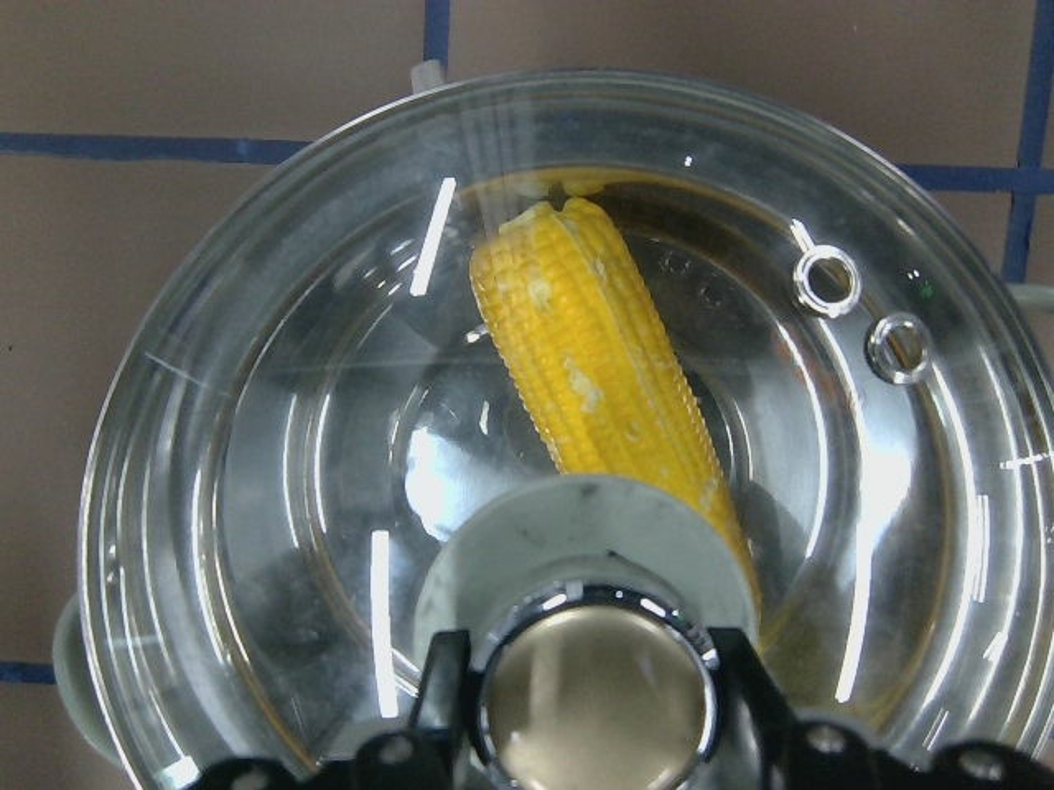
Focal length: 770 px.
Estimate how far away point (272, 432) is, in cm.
24.5
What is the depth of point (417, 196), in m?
0.201
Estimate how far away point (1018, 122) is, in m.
0.302
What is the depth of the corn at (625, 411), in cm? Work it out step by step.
True size ≈ 4.8 cm
Edge pixels: (548, 448), (687, 383)
Size in pixels = √((687 − 548)² + (448 − 383)²) = 153 px
Distance from the camera = focal length × true size / size in pixels = 770 × 4.8 / 153 = 24.2 cm
